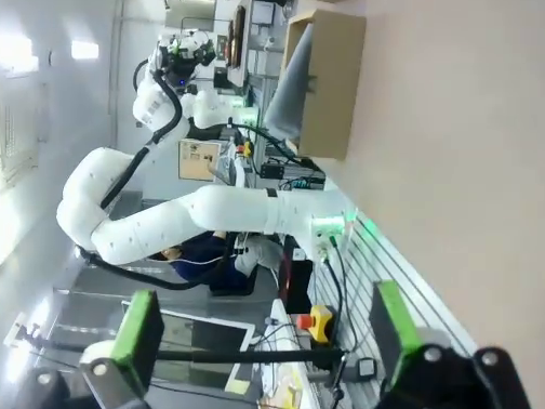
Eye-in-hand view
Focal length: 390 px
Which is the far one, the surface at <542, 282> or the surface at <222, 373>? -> The surface at <222, 373>.
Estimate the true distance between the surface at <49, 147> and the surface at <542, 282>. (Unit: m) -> Around 3.80 m.
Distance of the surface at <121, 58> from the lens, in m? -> Around 5.01 m.
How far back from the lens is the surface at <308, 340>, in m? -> Around 1.01 m.
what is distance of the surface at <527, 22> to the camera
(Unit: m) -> Around 0.25 m.
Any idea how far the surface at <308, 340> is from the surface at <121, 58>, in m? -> Around 5.20 m.
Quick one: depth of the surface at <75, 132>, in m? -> Around 3.80 m.
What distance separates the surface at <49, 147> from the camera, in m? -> Around 3.21 m.
